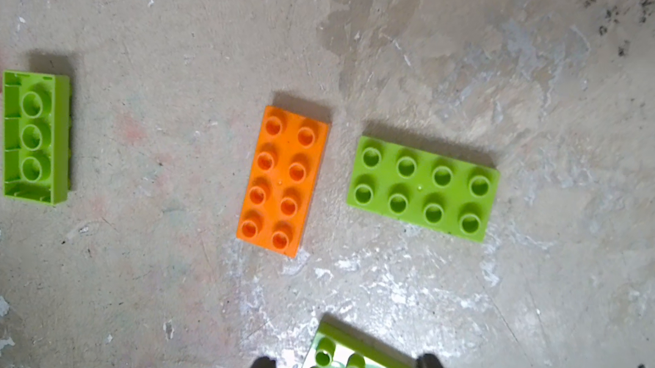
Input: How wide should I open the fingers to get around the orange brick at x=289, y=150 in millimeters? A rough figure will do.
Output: Looks like 32 mm.
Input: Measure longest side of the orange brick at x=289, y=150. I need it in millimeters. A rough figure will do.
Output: Probably 63 mm.
